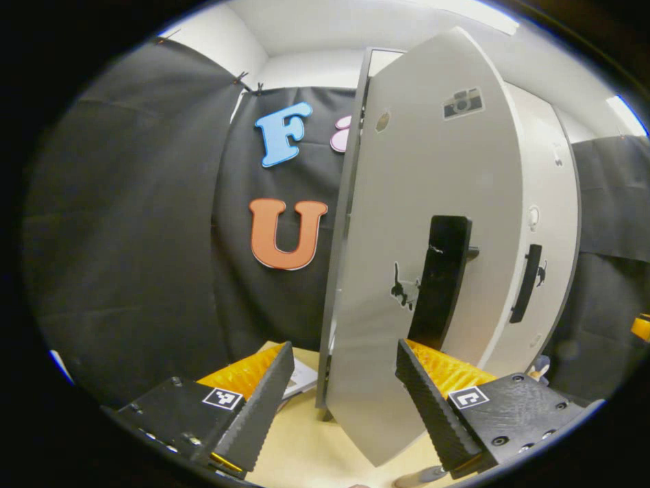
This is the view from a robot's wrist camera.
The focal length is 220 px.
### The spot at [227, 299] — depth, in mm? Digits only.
914

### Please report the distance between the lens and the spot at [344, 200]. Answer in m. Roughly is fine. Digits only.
0.32

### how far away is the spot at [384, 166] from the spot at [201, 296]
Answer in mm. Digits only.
877

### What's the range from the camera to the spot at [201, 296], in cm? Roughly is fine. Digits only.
79

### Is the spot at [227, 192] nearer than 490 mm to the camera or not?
No.

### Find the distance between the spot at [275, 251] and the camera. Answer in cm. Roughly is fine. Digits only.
89

